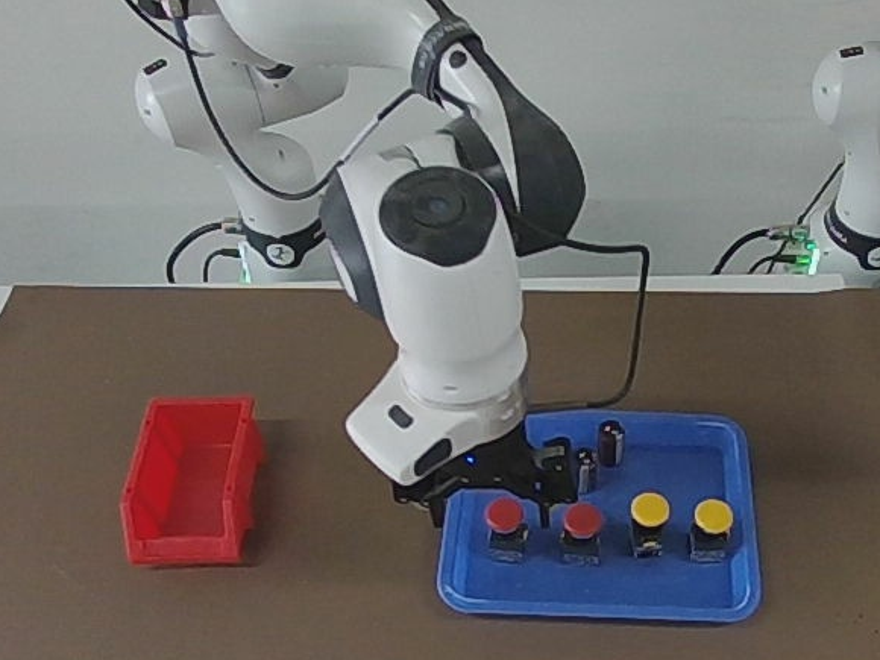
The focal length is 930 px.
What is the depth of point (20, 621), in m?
0.950
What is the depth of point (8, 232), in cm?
190.3
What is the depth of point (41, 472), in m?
1.055
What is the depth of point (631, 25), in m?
1.608
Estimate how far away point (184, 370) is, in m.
1.145
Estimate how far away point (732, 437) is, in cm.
108.0
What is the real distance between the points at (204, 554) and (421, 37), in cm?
57.0
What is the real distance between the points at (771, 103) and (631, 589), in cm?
115.1
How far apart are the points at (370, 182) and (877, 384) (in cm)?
76.0
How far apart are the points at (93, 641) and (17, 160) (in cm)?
125.7
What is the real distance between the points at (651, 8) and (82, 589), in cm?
126.6
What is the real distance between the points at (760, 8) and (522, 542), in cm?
111.8
